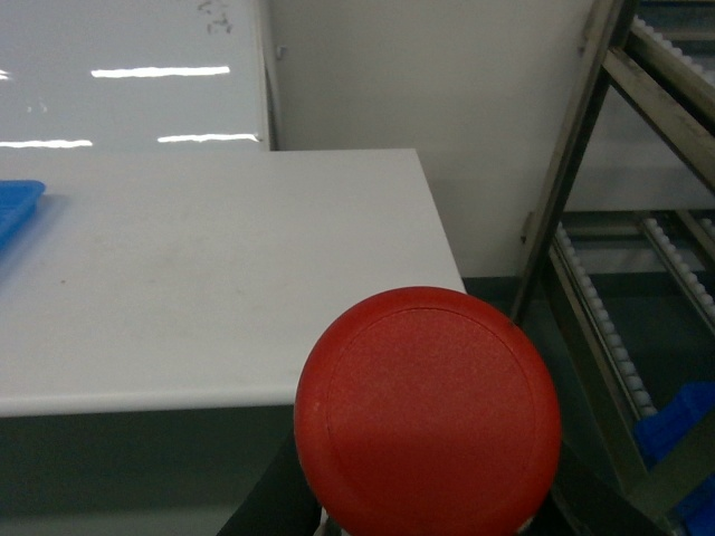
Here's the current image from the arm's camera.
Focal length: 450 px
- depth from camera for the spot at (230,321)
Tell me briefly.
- The spot at (230,321) has a depth from the camera of 47.0 cm.
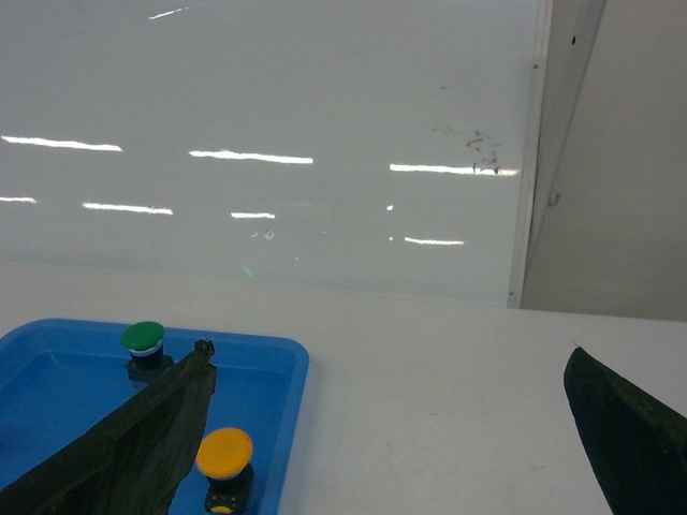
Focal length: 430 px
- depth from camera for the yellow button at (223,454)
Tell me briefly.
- The yellow button at (223,454) has a depth from the camera of 30.0 cm.
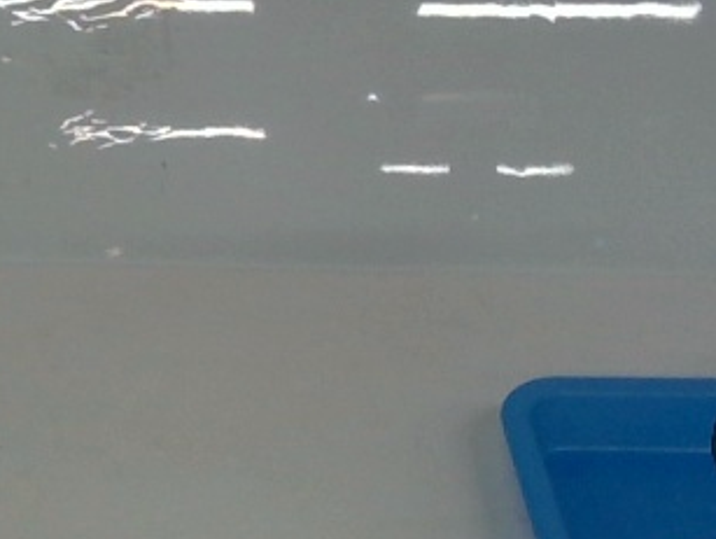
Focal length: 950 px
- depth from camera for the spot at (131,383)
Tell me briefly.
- The spot at (131,383) has a depth from the camera of 53.5 cm.
